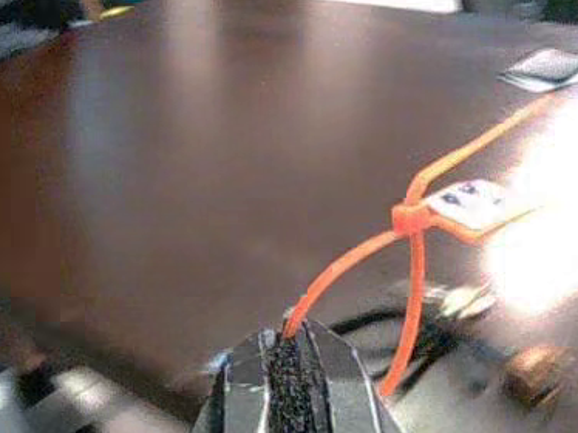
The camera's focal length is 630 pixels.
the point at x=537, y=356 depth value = 309 millimeters
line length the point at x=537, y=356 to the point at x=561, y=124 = 308 millimeters
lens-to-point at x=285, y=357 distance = 94 millimeters
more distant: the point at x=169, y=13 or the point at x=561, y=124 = the point at x=169, y=13
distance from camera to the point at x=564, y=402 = 289 millimeters
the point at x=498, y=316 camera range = 337 millimeters
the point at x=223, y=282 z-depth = 368 millimeters
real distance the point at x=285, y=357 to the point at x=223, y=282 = 277 millimeters
